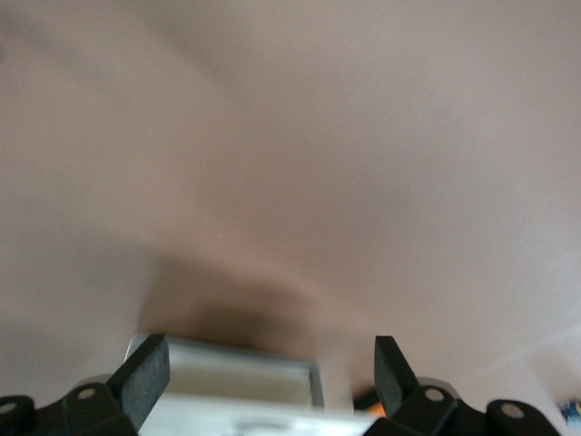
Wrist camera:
the point at (52, 333) camera distance	487 millimetres
the point at (136, 197) to the point at (142, 20) straight line	164 millimetres
farther object (the drawer near (228, 381) | the point at (517, 233))	the drawer near (228, 381)
the point at (136, 197) vs the point at (419, 257) farther	the point at (419, 257)
range to the point at (142, 20)	261 millimetres
depth at the point at (424, 240)	409 millimetres
